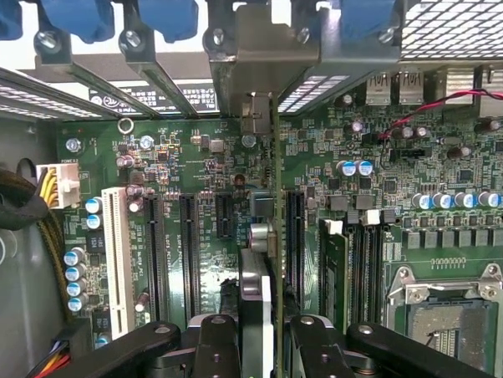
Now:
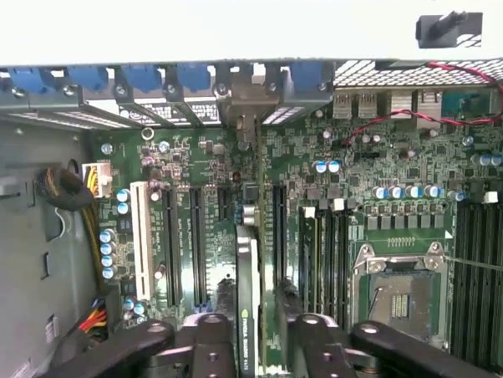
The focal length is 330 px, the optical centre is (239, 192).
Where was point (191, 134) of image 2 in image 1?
[182, 126]
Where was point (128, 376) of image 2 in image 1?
on the gripper
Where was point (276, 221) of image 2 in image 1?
[291, 237]
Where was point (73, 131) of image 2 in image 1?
[25, 121]
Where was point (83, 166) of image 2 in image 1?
[38, 167]
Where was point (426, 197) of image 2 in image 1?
[481, 207]
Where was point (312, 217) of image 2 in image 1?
[339, 233]
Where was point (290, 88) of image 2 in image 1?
[332, 38]
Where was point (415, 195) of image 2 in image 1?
[469, 204]
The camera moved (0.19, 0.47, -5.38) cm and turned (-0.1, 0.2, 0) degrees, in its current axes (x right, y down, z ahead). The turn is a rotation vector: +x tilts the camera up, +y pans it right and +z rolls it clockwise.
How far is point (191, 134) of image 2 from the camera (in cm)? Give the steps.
Same point in image 1: (182, 126)
Lens distortion: small
Corrected for the turn = (182, 126) rotated by (0.1, -0.2, 0) degrees = (181, 125)
Shift in x = 181 − 191 = -10 px
Pixels from centre = 181 − 239 = -58 px
Depth = (focal length × move right − pixels from centre × move ahead) ÷ shift = (330 × 0.19 − (-58) × (-5.38)) ÷ (-10) = (62.7 − 312.04) ÷ (-10) = -249.34 ÷ (-10) = 24.9 cm
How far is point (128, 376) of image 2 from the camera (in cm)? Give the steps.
Same point in image 1: it moves with the camera, so can't triangulate
Depth by eye ≈ 8.7 cm
